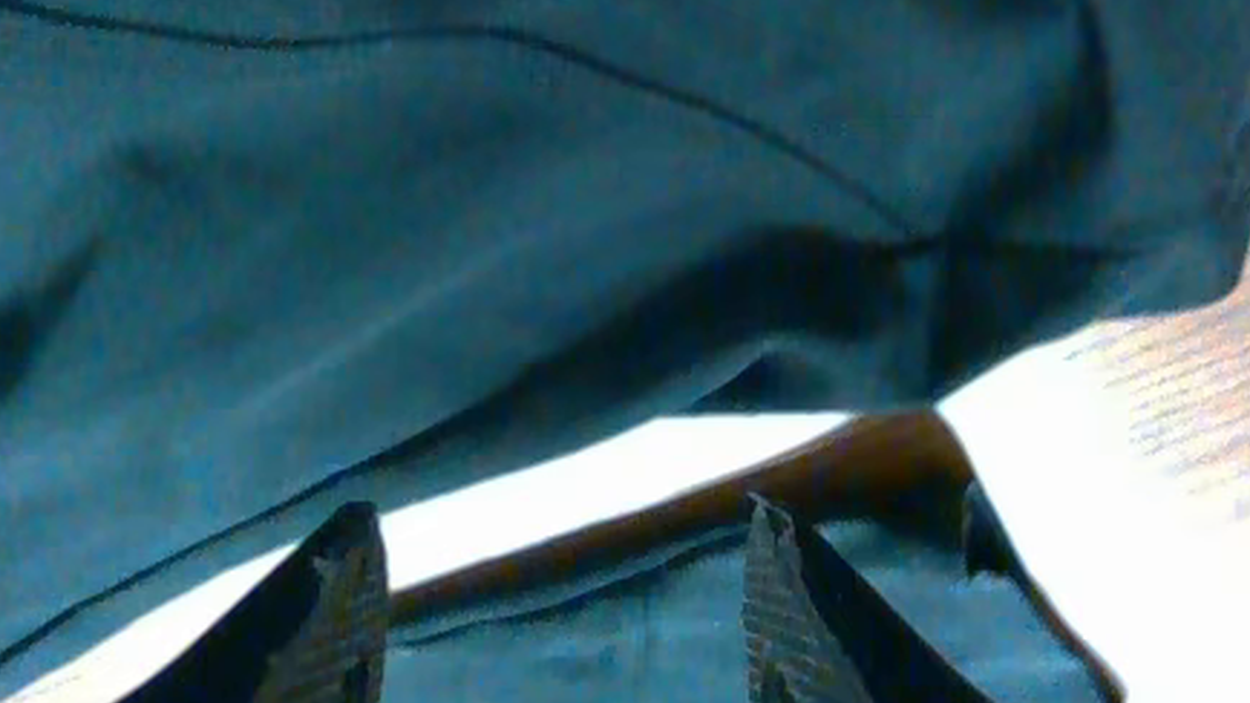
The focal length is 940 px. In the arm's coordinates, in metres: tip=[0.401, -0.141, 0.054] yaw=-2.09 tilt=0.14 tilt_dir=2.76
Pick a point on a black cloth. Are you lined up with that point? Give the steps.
Black cloth: at (554, 79)
Where the gripper would land: (561, 233)
Offset right in the picture ≈ -0.001 m
Offset up in the picture ≈ 0.027 m
Picture right, in the arm's axes = (cos(yaw), sin(yaw)) = (cos(-2.09), sin(-2.09)) = (-0.496, -0.868)
Picture up, in the arm's axes = (-sin(yaw), cos(yaw)) = (0.868, -0.496)
Move = offset right × picture right + offset up × picture up = -0.001 × (-0.496, -0.868) + 0.027 × (0.868, -0.496) = (0.024, -0.013) m
Goal = tip + move = (0.401, -0.141) + (0.024, -0.013) = (0.425, -0.154) m
Distance to move = √(0.024² + (-0.013)²) = 0.027 m
Lined up (within 0.02 m)? 0.027 ≥ 0.02, so no
